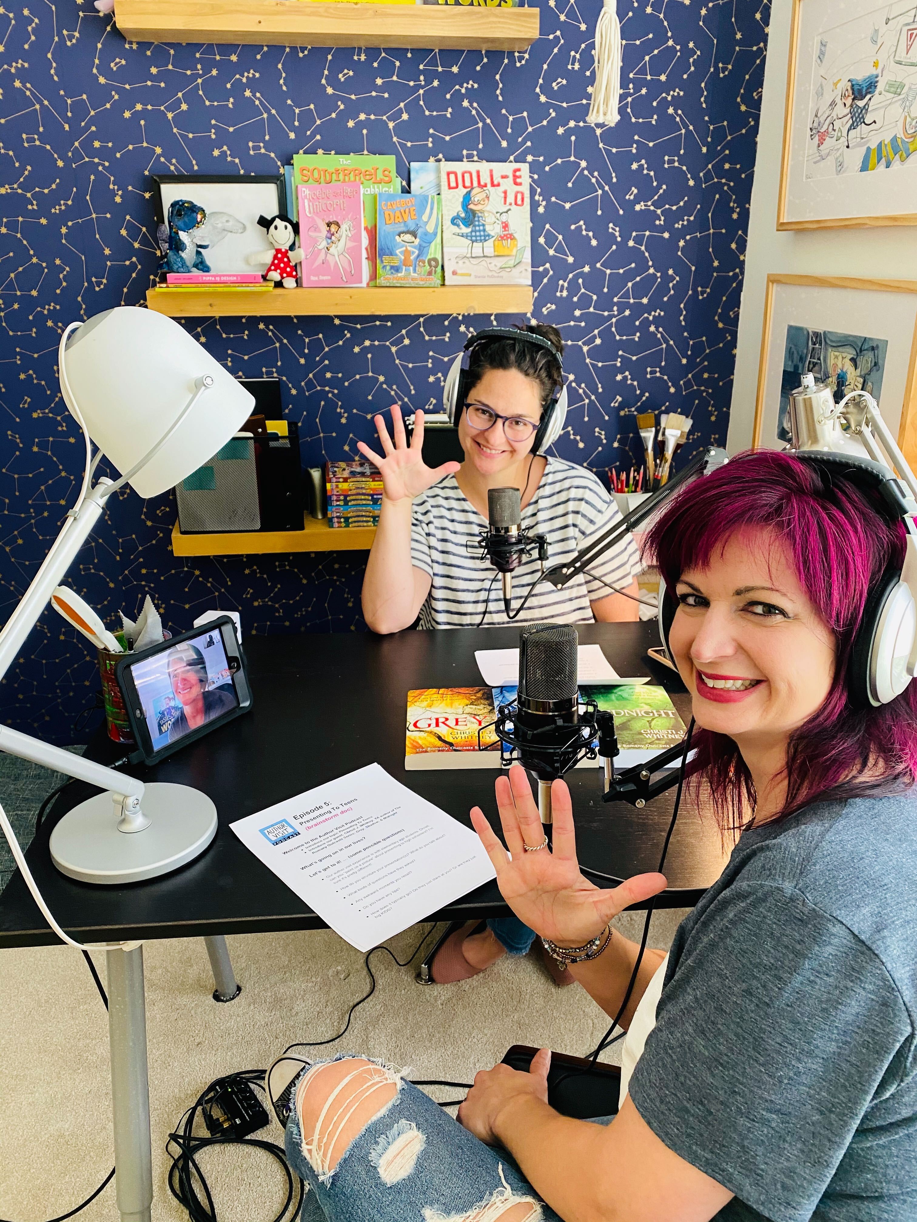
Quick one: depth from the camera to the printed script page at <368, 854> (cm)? 136.8 cm
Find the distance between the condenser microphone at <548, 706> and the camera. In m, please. 1.244 m
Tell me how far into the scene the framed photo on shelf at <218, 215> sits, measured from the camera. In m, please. 2.523 m
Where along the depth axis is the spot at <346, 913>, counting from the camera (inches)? 50.8 in
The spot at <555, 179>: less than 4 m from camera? yes
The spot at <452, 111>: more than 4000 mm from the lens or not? no
